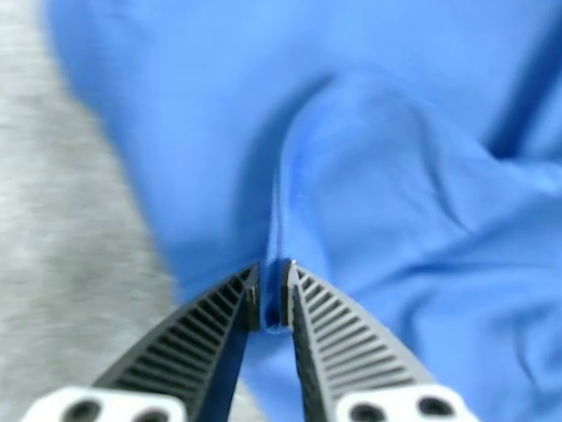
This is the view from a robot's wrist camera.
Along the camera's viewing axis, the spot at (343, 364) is 83 millimetres out.
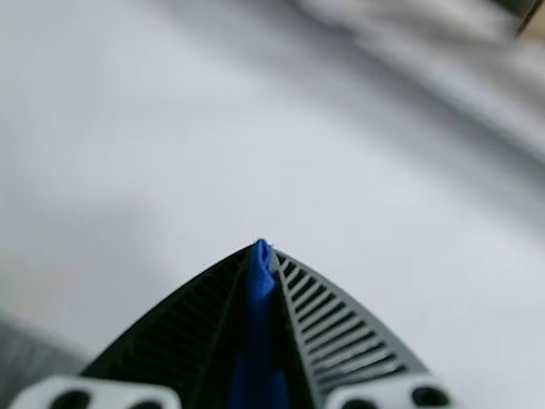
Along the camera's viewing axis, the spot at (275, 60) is 258 millimetres out.
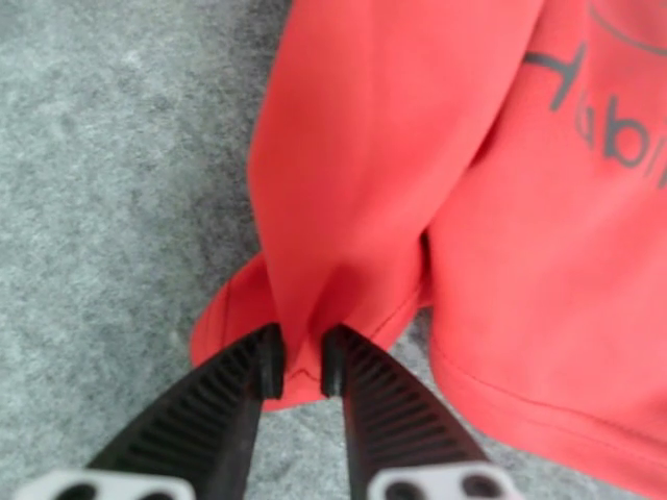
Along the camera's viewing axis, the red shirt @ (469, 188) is 134 millimetres out.
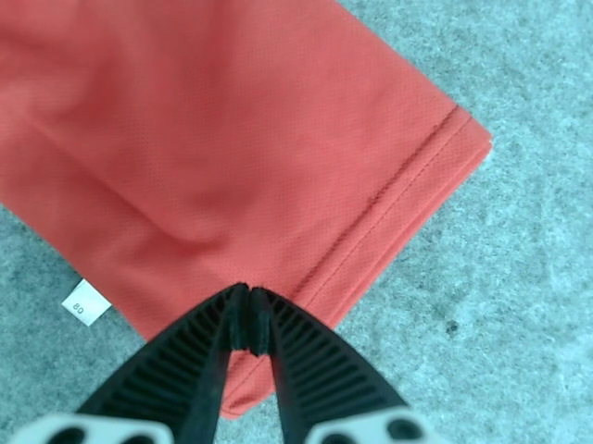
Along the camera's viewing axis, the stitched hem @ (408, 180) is 168 millimetres out.
